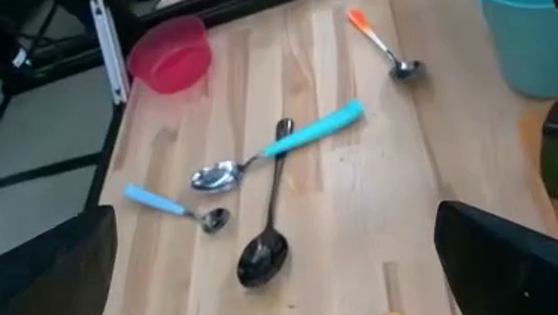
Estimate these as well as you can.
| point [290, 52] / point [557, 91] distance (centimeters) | 29.9 |
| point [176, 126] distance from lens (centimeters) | 60.4 |
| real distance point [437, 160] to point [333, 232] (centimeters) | 11.3 |
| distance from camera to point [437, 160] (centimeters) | 44.4 |
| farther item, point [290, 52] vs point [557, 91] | point [290, 52] |
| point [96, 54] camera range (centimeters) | 77.2 |
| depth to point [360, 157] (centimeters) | 47.6 |
